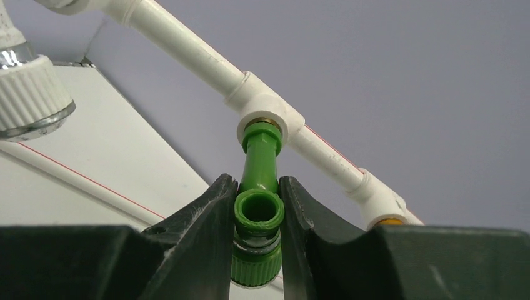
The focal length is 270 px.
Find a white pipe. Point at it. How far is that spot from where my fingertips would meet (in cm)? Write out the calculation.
Where the fingertips would meet: at (258, 181), depth ≈ 14.9 cm
White pipe: at (140, 15), depth ≈ 18.1 cm
Forward = object depth - fingertip depth = 18.1 - 14.9 = 3.2 cm
Right of the fingertips ≈ -8.0 cm
Down from the fingertips ≈ -10.9 cm
Total distance = √(forward² + right² + down²) = √(3.2² + (-8.0)² + (-10.9)²) = 13.9 cm
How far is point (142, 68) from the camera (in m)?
0.735
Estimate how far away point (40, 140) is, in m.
0.493
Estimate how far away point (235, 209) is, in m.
0.111
